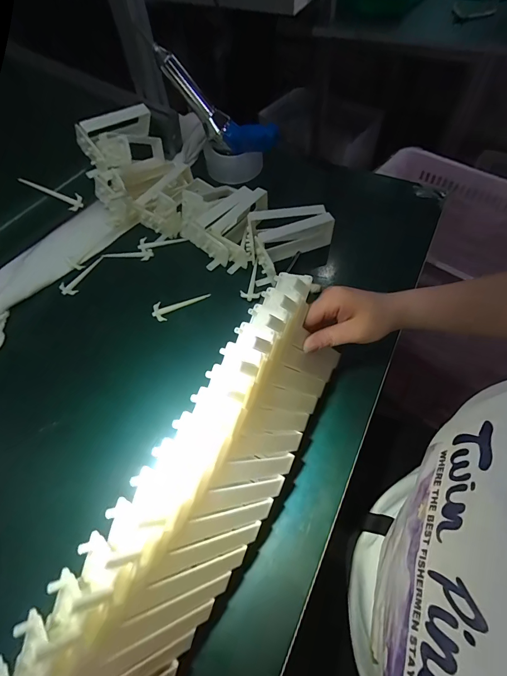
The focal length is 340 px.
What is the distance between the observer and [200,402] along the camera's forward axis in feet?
0.916

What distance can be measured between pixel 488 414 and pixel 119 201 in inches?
21.50

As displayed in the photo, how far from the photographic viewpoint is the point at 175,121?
0.633 metres

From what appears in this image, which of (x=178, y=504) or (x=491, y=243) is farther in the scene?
(x=491, y=243)

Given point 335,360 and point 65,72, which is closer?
point 335,360

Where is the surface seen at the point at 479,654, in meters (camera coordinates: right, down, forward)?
(0.113, 0.158, 0.170)

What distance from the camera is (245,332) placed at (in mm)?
314

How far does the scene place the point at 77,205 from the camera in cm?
55.0

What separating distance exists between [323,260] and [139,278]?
0.986ft

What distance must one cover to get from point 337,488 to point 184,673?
0.693 ft

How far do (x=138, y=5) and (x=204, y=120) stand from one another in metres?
0.185

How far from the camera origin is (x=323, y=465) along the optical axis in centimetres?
37.2

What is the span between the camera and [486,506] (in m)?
0.198

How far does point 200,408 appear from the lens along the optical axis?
0.278m

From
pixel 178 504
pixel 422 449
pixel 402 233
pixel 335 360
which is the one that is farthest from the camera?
pixel 402 233

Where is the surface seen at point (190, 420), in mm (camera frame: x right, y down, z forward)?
(-50, 66, 273)

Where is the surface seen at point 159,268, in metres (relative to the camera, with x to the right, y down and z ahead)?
(-0.149, -0.111, 0.541)

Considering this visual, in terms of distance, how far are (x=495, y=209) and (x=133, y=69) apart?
2.873ft

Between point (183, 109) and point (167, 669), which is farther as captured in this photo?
point (183, 109)

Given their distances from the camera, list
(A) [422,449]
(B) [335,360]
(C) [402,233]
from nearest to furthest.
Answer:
(B) [335,360] < (A) [422,449] < (C) [402,233]

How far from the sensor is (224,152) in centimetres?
62.4

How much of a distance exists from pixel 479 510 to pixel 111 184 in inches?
24.47

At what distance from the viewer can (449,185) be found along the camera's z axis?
33.92 inches
